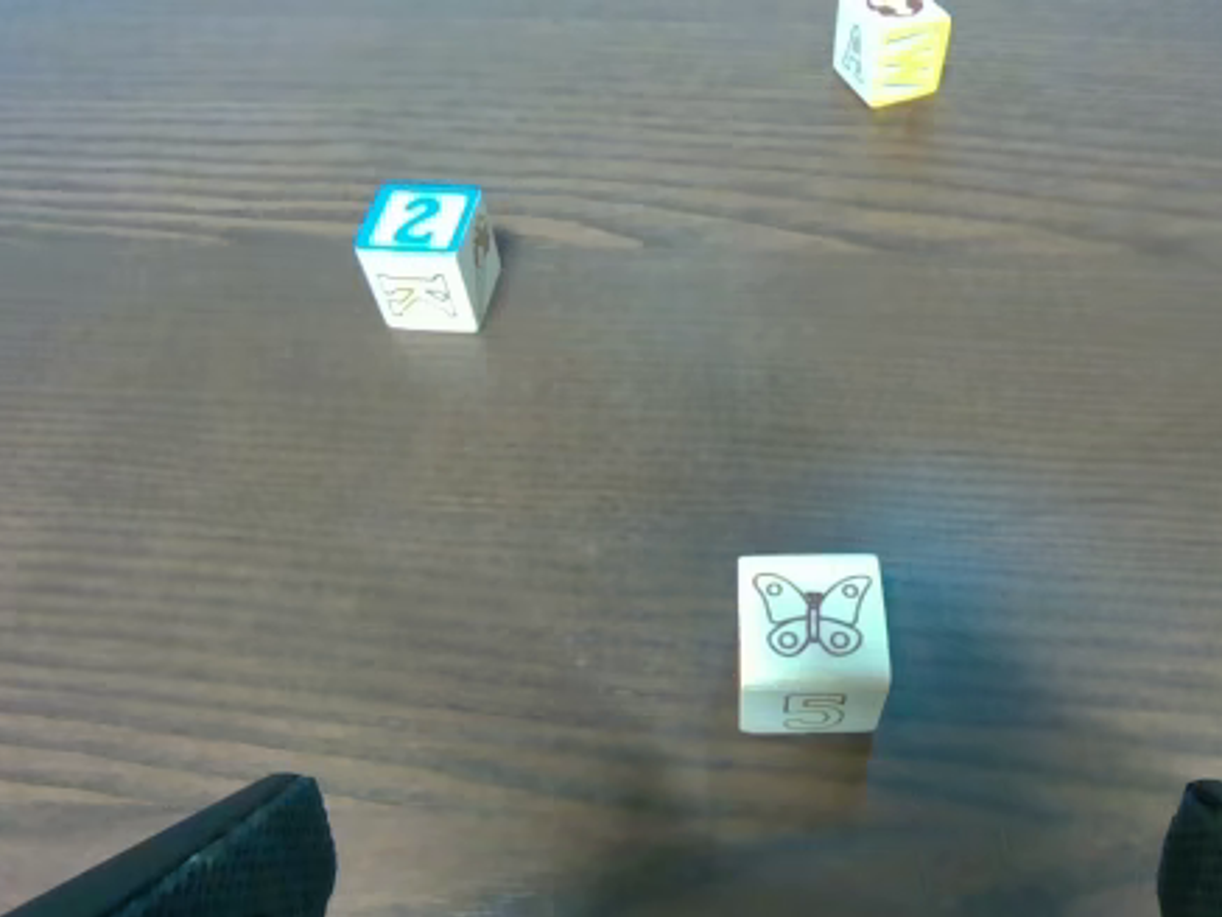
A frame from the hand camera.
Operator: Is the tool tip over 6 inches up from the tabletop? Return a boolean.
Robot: False
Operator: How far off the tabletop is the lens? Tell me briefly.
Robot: The camera is at 7.8 inches.
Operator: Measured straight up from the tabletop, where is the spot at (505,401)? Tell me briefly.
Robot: It's 0.0 inches up.
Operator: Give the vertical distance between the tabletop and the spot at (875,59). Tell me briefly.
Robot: Its height is 0.7 inches.
